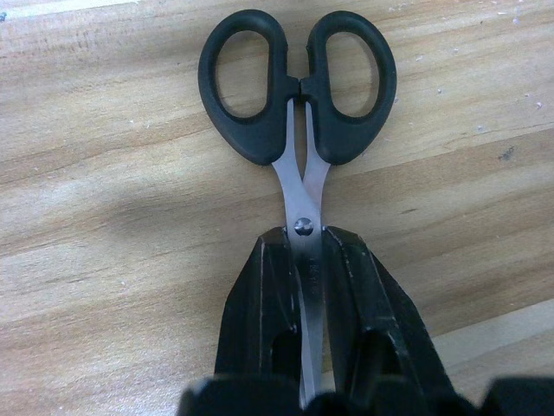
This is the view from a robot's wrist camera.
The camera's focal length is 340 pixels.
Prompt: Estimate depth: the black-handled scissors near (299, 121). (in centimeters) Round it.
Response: ~12 centimeters

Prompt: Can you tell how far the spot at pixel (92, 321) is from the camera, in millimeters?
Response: ~101 millimeters

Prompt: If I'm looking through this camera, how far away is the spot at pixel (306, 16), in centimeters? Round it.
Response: ~12 centimeters

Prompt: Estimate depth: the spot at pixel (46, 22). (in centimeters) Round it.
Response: ~11 centimeters

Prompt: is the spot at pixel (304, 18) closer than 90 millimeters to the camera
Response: no

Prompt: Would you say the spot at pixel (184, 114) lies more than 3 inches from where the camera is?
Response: yes

